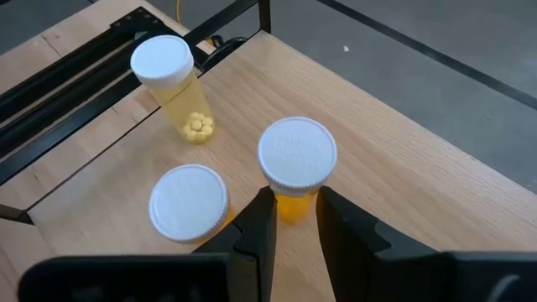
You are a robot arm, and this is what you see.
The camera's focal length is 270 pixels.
Going sideways from the right border of the picture to the yellow bottle seen at (161, 59), would the path cross the white cap seen at (297, 149)'s horizontal position?
Answer: yes
In a selfie-style mirrored version of this photo, is the yellow bottle seen at (161, 59) on the left side?
Answer: no
Suppose the image is mirrored top-to-bottom; is the yellow bottle seen at (161, 59) then positioned higher in it than the white cap seen at (297, 149)?
Answer: no
